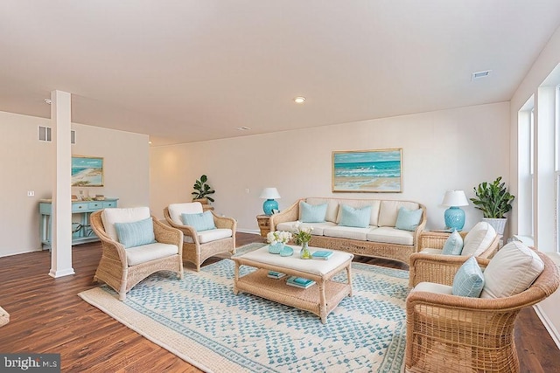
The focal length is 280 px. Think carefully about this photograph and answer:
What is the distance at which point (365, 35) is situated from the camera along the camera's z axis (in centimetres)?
231

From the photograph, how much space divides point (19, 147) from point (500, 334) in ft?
22.6

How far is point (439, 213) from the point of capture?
484 cm

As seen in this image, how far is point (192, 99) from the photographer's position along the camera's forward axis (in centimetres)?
405

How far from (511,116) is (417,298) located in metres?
3.97

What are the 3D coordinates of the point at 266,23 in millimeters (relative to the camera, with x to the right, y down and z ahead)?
(-103, -1241, 2137)

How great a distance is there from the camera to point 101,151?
6121mm

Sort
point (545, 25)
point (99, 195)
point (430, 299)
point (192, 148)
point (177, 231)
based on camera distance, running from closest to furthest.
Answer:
point (430, 299), point (545, 25), point (177, 231), point (99, 195), point (192, 148)

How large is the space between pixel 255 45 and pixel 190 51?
62 cm

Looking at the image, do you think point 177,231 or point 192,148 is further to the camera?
point 192,148

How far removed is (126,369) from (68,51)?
8.97 feet

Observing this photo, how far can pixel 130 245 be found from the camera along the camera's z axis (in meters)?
3.44

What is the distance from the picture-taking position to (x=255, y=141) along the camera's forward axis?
22.6 ft

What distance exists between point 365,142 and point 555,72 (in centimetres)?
313

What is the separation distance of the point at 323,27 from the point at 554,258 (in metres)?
2.92

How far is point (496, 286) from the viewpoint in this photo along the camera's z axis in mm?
1637

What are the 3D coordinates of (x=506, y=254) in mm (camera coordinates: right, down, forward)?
(1417, 427, 1765)

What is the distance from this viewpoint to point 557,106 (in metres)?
2.65

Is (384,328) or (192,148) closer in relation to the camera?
(384,328)

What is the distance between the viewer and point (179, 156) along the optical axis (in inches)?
329

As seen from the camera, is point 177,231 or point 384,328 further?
point 177,231

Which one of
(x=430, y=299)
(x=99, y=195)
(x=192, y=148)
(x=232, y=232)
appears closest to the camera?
(x=430, y=299)

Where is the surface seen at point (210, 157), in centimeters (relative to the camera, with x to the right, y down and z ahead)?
(-190, -79, 770)
